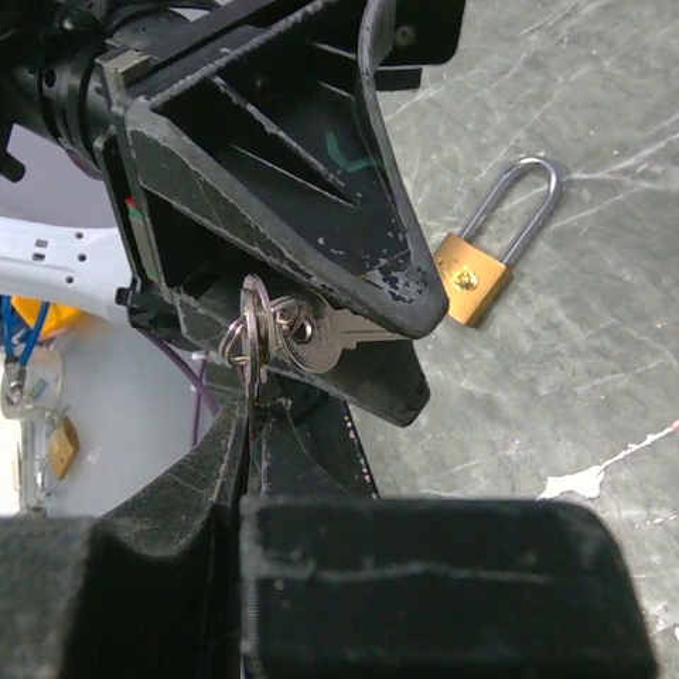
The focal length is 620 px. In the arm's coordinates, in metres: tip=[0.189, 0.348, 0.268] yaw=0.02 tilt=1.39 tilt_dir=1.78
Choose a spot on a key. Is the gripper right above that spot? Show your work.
Key: pixel (323, 331)
Spot straight below the gripper: (640, 520)
Gap right in the picture ≈ 0.011 m, after correcting for the viewing angle (in raw pixels, the point is left of the landing spot)
Gap up in the picture ≈ 0.022 m
Picture right, in the arm's axes = (cos(yaw), sin(yaw)) = (cos(0.02), sin(0.02)) = (1.000, 0.020)
Picture up, in the arm's axes = (-sin(yaw), cos(yaw)) = (-0.020, 1.000)
Move = gap right × picture right + gap up × picture up = 0.011 × (1.000, 0.020) + 0.022 × (-0.020, 1.000) = (0.011, 0.022) m
Target = tip + move = (0.189, 0.348) + (0.011, 0.022) = (0.200, 0.370) m
Length of the move = √(0.011² + 0.022²) = 0.025 m
Lined up (within 0.02 m)? 0.025 ≥ 0.02, so no
